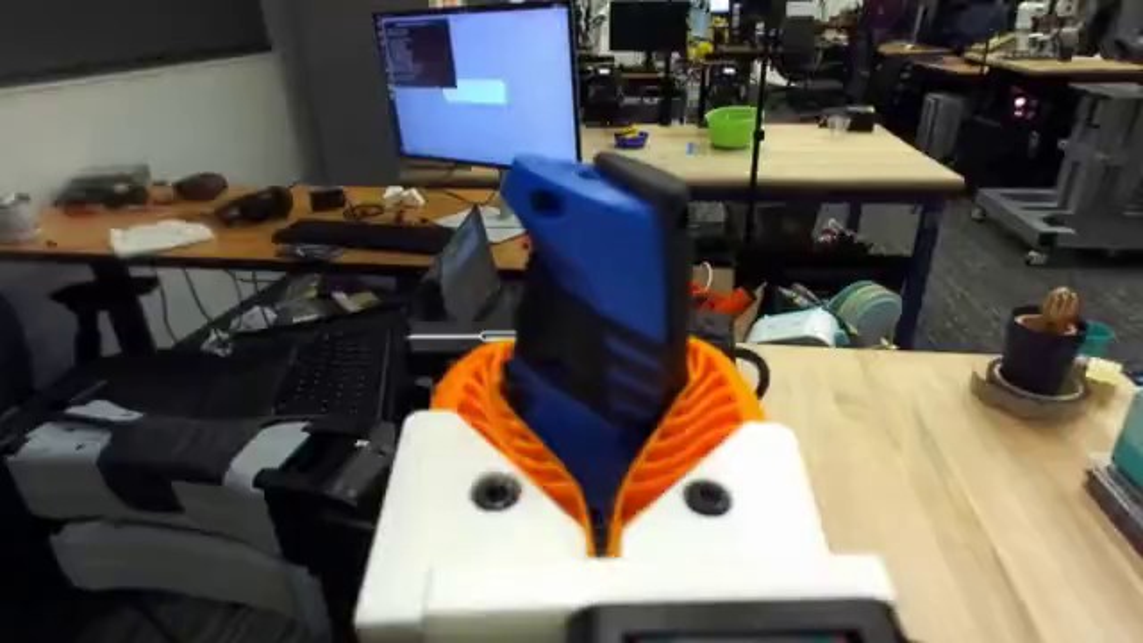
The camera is 421 millimetres above the table.
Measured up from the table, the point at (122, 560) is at 114 millimetres.
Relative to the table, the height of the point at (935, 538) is 0 millimetres.
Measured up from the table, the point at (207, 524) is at 153 millimetres.
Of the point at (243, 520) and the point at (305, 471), the point at (243, 520) is lower.
